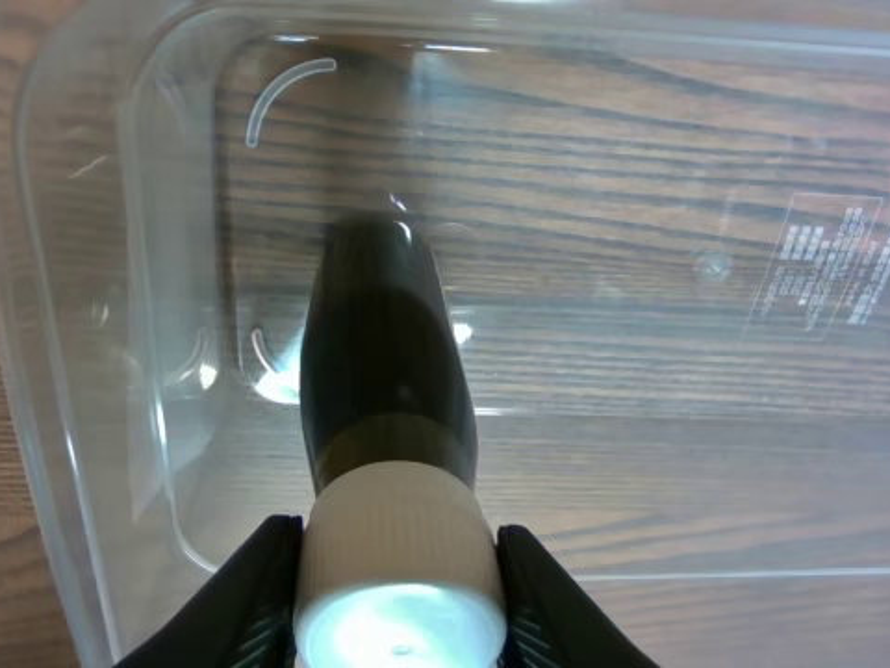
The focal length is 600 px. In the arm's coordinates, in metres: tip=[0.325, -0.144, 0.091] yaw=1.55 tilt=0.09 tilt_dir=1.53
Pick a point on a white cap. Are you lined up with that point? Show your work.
White cap: pixel (399, 609)
Spot straight below the gripper: (389, 549)
Gap right in the image ≈ 0.000 m
Gap up in the image ≈ 0.008 m, after correcting for the viewing angle (in raw pixels, the point is below the landing spot)
Image right, in the arm's axes = (cos(yaw), sin(yaw)) = (cos(1.55), sin(1.55)) = (0.021, 1.000)
Image up, in the arm's axes = (-sin(yaw), cos(yaw)) = (-1.000, 0.021)
Move = gap right × image right + gap up × image up = 0.000 × (0.021, 1.000) + 0.008 × (-1.000, 0.021) = (-0.008, 0.000) m
Target = tip + move = (0.325, -0.144) + (-0.008, 0.000) = (0.317, -0.144) m
Distance to move = √((-0.008)² + 0.000²) = 0.008 m
Lined up (within 0.02 m)? 0.008 < 0.02, so yes
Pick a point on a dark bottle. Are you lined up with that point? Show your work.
Dark bottle: pixel (382, 383)
Spot straight below the gripper: (389, 549)
Gap right in the image ≈ 0.001 m
Gap up in the image ≈ 0.017 m
Image right, in the arm's axes = (cos(yaw), sin(yaw)) = (cos(1.55), sin(1.55)) = (0.021, 1.000)
Image up, in the arm's axes = (-sin(yaw), cos(yaw)) = (-1.000, 0.021)
Move = gap right × image right + gap up × image up = 0.001 × (0.021, 1.000) + 0.017 × (-1.000, 0.021) = (-0.017, 0.001) m
Target = tip + move = (0.325, -0.144) + (-0.017, 0.001) = (0.308, -0.143) m
Distance to move = √((-0.017)² + 0.001²) = 0.017 m
Lined up (within 0.02 m)? 0.017 < 0.02, so yes
